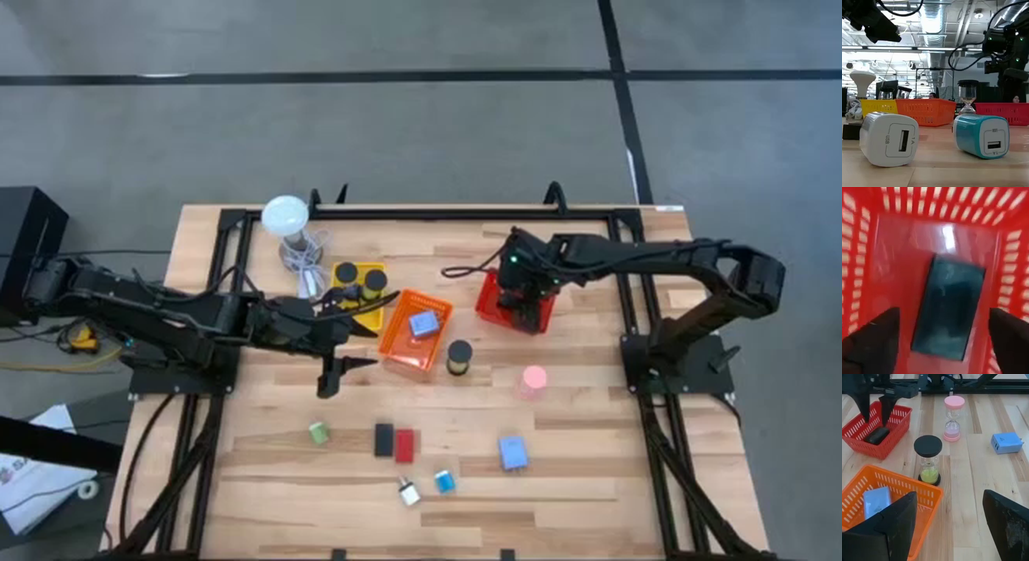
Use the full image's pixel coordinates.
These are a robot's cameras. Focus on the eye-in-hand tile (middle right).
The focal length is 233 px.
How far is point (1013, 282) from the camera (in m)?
0.143
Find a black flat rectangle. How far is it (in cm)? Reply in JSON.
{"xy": [947, 308], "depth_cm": 14.5}
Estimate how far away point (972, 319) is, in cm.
14.7
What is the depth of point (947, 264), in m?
0.143
